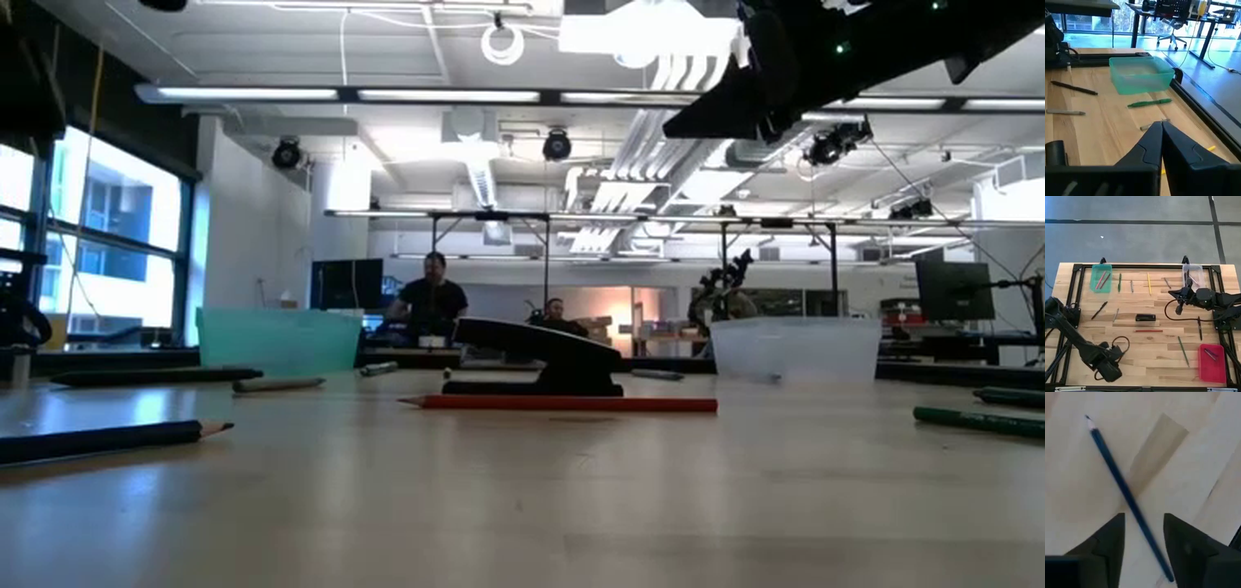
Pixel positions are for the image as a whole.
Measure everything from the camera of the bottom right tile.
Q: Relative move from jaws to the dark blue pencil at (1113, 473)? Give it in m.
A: You'd move 0.03 m left, 0.02 m up and 0.06 m forward.
